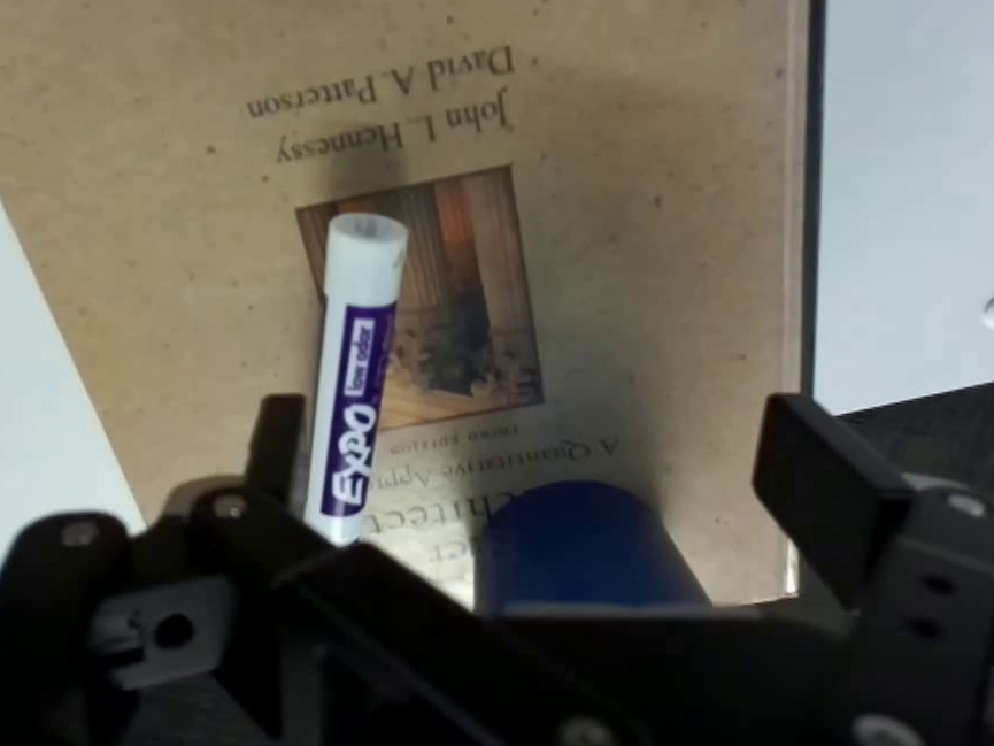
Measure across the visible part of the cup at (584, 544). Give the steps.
Actual size ≈ 5.3 cm
Edge pixels: (478, 548), (673, 542)
Size in the image = √((673 - 478)² + (548 - 542)²) = 195 px
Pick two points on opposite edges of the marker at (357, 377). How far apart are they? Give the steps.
Actual size ≈ 1.6 cm
Edge pixels: (319, 374), (384, 380)
Size in the image = √((384 - 319)² + (380 - 374)²) = 65 px
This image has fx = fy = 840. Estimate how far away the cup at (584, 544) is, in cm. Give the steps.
Distance = focal length × actual size / size in the image = 840 × 5.3 / 195 = 22.8 cm
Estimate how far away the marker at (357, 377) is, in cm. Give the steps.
Distance = focal length × actual size / size in the image = 840 × 1.6 / 65 = 20.7 cm
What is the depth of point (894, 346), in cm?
33.1
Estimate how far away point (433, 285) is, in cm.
21.3
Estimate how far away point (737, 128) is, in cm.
19.4
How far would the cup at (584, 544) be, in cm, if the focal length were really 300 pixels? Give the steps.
Distance = focal length × actual size / size in the image = 300 × 5.3 / 195 = 8.2 cm
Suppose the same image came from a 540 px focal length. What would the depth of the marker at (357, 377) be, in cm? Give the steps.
Distance = focal length × actual size / size in the image = 540 × 1.6 / 65 = 13.3 cm
